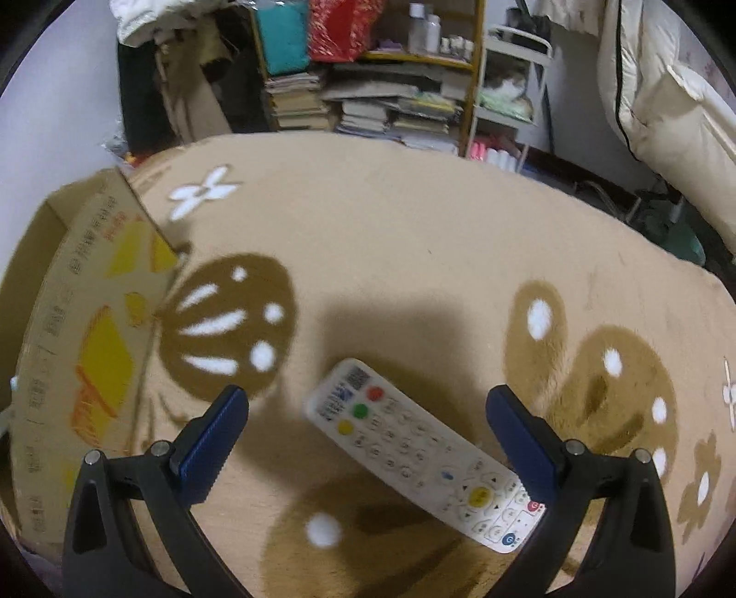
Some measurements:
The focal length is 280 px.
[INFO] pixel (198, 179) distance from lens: 27.4cm
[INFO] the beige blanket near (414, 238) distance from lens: 21.0cm
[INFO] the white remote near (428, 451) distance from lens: 12.6cm
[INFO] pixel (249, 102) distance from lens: 79.6cm
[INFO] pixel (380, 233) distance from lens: 21.3cm
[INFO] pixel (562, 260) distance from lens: 20.0cm
